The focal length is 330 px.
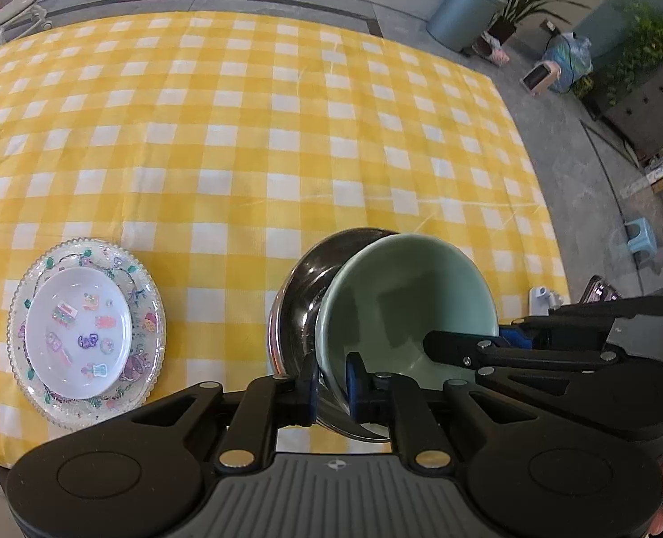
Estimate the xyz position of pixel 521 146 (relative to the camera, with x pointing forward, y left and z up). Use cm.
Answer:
(48.1, -32.5, 21.5)

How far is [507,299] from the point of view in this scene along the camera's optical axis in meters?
0.357

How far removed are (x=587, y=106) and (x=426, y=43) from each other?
1.725 meters

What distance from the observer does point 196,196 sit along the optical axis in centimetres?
28.1

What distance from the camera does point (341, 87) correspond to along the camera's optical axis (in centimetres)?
38.2

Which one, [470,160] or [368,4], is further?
[368,4]

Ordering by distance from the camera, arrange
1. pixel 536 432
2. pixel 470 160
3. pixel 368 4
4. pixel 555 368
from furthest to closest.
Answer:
pixel 368 4 → pixel 470 160 → pixel 555 368 → pixel 536 432

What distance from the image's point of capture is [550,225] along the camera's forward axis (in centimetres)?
43.9

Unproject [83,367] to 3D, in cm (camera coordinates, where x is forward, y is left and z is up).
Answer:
(19.3, 18.9, -7.3)

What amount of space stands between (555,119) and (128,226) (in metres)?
2.097

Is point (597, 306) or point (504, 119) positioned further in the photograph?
point (504, 119)

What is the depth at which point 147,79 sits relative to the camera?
30.3 cm

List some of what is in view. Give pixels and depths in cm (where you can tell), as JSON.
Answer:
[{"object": "pale green ceramic bowl", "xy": [402, 306], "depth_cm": 18.1}, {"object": "yellow-and-white checked tablecloth", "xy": [244, 140], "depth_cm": 31.5}, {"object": "steel bowl", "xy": [302, 291], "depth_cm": 17.3}, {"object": "clear beaded glass plate", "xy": [148, 296]}, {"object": "bin", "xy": [460, 15], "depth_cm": 113.9}]

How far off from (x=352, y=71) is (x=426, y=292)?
360 mm

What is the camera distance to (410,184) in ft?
1.186

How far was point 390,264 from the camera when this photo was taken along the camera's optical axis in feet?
0.557

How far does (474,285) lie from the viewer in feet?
0.546

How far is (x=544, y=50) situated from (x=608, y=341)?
2.600m
